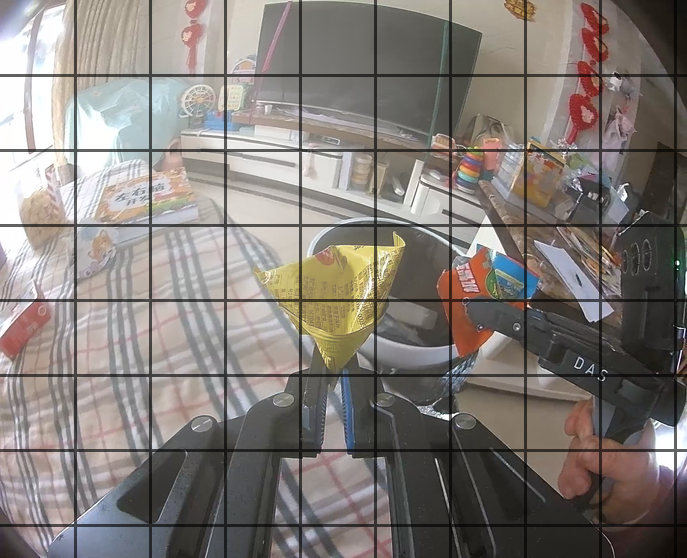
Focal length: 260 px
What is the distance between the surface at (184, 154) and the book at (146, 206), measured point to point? About 163.9 cm.
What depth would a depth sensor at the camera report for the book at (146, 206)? The book at (146, 206) sits about 28.9 cm away.
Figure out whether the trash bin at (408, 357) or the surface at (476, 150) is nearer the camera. The trash bin at (408, 357) is closest.
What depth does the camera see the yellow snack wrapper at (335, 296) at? I'd estimate 9.8 cm.
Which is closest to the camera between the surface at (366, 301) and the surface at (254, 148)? That would be the surface at (366, 301).
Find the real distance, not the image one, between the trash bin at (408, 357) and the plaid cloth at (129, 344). It comes to 23.4 cm.
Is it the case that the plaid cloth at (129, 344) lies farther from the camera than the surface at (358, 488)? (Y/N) Y.
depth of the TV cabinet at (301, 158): It's 130.4 cm away.
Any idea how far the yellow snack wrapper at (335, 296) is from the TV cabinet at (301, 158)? ~138.5 cm
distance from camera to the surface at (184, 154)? It's roughly 149.7 cm from the lens.
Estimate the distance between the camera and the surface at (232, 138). Somewhere near 133.7 cm.
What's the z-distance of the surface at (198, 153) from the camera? It's 146.3 cm away.
